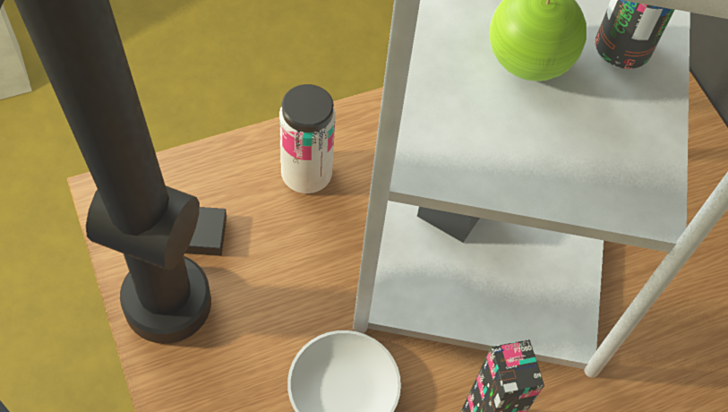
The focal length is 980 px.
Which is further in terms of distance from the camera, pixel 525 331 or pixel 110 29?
pixel 525 331

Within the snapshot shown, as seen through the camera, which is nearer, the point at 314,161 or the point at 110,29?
the point at 110,29

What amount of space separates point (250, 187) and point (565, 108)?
1.399 feet

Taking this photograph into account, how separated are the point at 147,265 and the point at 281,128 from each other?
0.737 ft

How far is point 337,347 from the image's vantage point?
104.8 centimetres

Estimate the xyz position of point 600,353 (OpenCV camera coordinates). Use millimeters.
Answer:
(243, 151, 1009)

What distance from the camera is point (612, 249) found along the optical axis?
1138 mm

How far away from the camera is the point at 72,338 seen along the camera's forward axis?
6.622 ft

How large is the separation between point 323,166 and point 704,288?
456 millimetres

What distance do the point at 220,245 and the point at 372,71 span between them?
54.01 inches

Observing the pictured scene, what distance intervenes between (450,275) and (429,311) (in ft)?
0.166

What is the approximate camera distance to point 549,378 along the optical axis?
3.466ft

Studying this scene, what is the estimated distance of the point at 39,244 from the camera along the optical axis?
2117 millimetres

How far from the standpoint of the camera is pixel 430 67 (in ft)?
2.881

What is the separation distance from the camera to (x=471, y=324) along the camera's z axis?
3.491 feet

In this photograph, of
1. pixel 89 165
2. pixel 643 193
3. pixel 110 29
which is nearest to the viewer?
pixel 110 29

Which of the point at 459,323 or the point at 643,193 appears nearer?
the point at 643,193

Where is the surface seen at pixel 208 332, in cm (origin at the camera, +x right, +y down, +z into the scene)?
(-16.8, 13.6, 105.9)

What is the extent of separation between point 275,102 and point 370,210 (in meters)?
1.536

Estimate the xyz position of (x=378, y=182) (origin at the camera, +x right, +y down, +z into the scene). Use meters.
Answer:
(0.012, -0.019, 0.789)

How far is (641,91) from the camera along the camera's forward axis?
0.879 metres

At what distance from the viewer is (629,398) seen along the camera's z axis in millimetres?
1051

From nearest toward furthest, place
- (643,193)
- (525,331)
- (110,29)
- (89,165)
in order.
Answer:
(110,29)
(89,165)
(643,193)
(525,331)
